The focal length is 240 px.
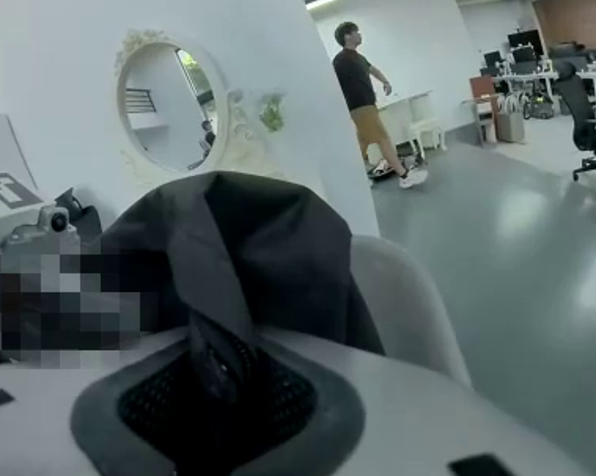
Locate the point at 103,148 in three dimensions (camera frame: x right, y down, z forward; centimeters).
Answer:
(-90.8, -41.2, 81.8)

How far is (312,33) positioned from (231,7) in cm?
31.3

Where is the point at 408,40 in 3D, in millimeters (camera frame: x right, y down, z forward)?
(1681, -2553, 2589)

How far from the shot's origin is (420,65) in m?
2.73

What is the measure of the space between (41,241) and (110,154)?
1.04 m

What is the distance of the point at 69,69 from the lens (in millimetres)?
617

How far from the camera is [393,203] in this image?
2289mm

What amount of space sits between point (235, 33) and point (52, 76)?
1.04 m

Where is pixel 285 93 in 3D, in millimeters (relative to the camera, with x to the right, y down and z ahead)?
(-20, -454, 674)

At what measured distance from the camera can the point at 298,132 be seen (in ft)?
2.51

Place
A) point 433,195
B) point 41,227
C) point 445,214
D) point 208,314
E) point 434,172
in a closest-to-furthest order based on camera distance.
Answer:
point 208,314, point 41,227, point 445,214, point 433,195, point 434,172

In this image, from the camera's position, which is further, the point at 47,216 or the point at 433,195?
the point at 433,195

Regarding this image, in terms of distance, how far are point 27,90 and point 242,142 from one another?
1.41m

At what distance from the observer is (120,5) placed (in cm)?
51.6

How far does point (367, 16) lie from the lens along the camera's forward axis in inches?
96.96

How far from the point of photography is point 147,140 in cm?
83.4

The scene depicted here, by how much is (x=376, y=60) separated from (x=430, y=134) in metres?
1.20

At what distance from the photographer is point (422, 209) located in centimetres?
205.9

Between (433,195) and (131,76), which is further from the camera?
(433,195)

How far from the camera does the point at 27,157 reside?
0.82m

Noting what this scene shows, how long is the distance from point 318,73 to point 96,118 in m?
1.01

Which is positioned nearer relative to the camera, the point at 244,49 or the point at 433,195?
the point at 244,49

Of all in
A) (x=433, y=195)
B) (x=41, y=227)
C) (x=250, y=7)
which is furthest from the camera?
(x=433, y=195)
